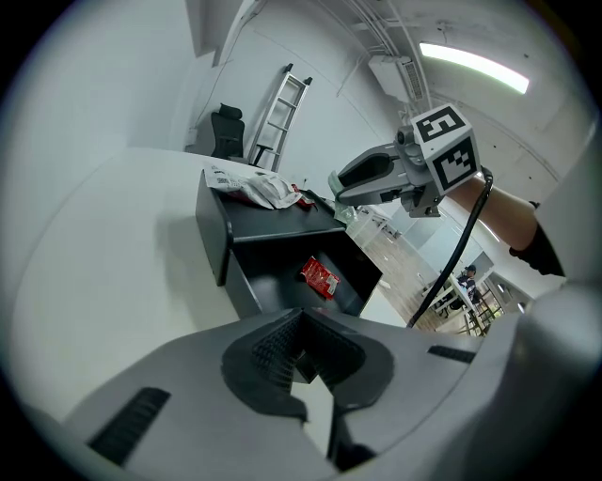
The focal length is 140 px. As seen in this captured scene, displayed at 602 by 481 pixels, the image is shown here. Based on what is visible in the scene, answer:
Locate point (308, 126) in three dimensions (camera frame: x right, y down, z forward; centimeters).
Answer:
(10.6, -195.1, 205.9)

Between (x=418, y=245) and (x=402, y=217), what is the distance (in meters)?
1.289

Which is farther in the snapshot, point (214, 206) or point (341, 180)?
point (341, 180)

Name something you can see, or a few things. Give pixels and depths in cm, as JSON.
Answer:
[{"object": "red packet", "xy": [320, 277], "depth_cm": 22.9}]

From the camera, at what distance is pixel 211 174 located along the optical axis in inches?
5.72

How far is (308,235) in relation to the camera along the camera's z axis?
20.2cm

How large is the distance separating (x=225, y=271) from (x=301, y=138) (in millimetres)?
2717

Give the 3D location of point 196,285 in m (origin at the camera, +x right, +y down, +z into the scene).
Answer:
(-0.122, 0.053, 0.138)

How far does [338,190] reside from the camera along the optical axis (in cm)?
21.0

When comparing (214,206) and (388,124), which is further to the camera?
(388,124)

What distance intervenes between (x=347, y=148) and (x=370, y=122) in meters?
0.867

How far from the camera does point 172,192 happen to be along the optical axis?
0.720 feet

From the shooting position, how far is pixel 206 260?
166mm

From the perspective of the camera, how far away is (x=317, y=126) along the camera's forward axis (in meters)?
2.123

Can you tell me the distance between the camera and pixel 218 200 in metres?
0.133

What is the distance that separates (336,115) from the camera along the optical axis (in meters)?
2.096

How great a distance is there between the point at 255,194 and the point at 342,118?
3.152 m
